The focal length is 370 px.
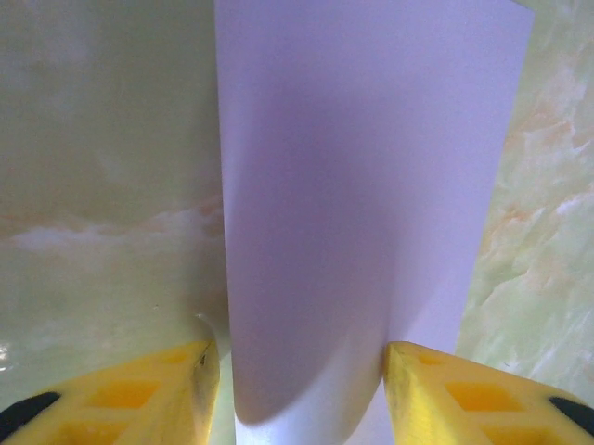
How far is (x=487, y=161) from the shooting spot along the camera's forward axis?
4.69 inches

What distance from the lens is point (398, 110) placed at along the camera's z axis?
94mm

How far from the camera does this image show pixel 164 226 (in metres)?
0.079

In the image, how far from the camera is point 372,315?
0.347 ft

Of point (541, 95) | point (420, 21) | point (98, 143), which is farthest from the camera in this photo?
point (541, 95)

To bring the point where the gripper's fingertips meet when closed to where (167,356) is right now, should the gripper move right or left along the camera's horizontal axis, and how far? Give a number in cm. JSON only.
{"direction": "left", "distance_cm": 3.0}

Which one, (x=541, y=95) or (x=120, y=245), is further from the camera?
(x=541, y=95)

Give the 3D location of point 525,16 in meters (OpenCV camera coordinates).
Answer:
(0.067, -0.061, 0.106)

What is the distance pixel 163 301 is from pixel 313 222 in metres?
0.040

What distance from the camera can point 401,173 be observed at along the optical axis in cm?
10.1

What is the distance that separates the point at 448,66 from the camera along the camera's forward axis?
98 millimetres

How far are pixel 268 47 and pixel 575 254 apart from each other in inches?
6.77

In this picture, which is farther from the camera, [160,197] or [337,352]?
[337,352]

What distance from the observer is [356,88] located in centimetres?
8.7

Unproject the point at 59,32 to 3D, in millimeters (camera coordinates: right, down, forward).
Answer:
(-40, -32, 61)

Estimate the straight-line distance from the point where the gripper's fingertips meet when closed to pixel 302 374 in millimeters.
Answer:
11

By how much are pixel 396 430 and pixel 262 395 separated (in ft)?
0.114

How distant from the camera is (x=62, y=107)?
0.210ft

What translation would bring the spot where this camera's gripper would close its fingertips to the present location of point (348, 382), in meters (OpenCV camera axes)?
(0.013, 0.015, 0.007)

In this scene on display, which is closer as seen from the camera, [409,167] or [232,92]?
[232,92]

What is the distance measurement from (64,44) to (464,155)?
0.105 meters

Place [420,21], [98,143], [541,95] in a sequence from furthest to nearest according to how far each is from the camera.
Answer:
1. [541,95]
2. [420,21]
3. [98,143]

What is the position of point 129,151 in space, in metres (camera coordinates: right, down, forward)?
(-0.033, -0.014, 0.071)

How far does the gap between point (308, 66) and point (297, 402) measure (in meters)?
0.085

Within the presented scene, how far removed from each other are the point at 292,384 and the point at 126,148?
7.1cm

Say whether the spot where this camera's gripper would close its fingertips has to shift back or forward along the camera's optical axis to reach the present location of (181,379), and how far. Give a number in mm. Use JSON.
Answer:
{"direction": "back", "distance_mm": 25}

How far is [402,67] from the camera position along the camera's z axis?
0.091 meters
